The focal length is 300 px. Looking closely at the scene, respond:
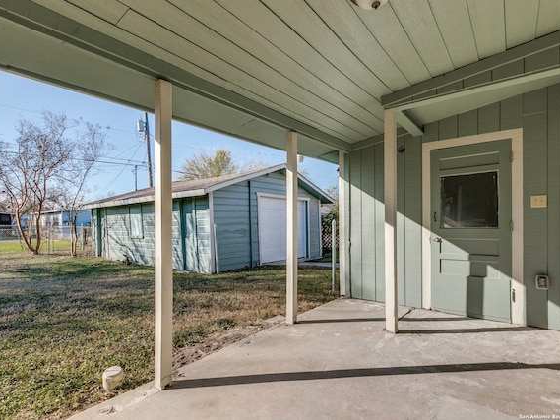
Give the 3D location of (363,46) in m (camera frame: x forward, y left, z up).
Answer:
(2.07, -0.58, 1.14)

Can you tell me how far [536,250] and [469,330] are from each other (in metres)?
1.06

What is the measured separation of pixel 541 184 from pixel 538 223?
40cm

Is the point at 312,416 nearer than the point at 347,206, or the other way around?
the point at 312,416

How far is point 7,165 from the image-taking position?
10723 millimetres

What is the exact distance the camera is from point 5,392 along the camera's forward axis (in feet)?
6.96

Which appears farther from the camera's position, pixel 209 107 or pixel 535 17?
pixel 209 107

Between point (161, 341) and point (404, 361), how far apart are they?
1.84 metres

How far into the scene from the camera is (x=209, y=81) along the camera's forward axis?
7.87ft

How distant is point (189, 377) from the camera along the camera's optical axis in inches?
87.0

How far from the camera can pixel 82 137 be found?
40.1 ft

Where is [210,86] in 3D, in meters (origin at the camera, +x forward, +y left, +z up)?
(2.42, 0.56, 0.99)

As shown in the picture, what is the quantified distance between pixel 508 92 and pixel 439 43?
4.94 feet

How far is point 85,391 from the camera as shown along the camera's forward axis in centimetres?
209

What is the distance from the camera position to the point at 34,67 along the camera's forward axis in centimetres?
189

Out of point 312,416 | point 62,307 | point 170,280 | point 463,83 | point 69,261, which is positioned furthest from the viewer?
point 69,261

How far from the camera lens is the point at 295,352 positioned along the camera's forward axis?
101 inches

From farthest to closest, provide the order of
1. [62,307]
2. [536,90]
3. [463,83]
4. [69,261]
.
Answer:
[69,261] > [62,307] > [536,90] > [463,83]

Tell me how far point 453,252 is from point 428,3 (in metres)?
2.74

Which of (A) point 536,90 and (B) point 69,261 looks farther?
(B) point 69,261

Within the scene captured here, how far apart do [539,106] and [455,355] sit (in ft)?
8.52

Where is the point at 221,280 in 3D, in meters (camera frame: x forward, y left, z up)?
(6.28, 1.20, -1.47)

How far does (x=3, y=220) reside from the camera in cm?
2394
